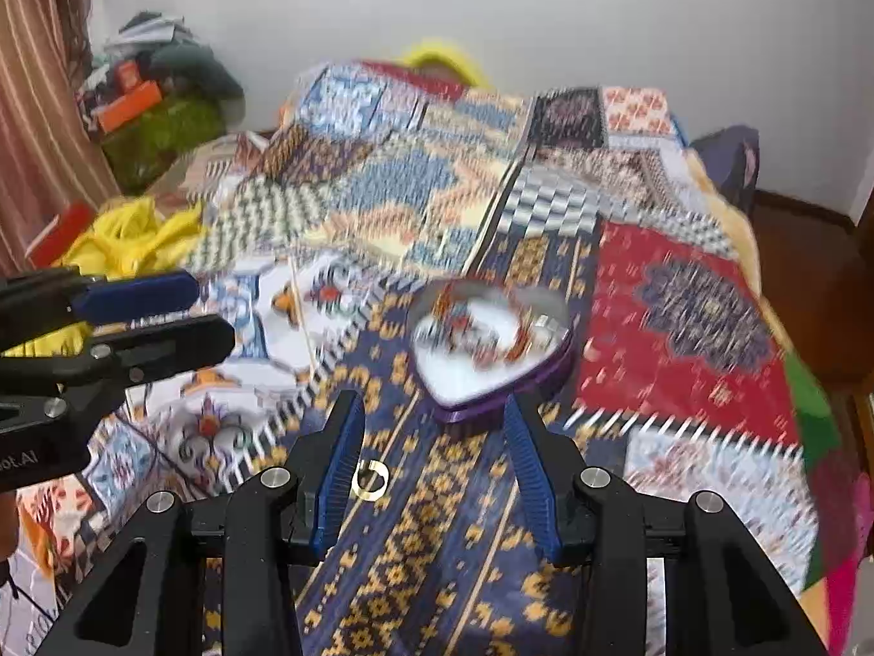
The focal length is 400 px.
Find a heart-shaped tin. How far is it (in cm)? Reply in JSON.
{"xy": [482, 342], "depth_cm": 22.5}
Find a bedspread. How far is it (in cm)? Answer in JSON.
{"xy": [390, 180], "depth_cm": 40.2}
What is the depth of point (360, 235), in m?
0.330
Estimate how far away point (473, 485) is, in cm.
18.4
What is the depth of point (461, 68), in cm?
124.2
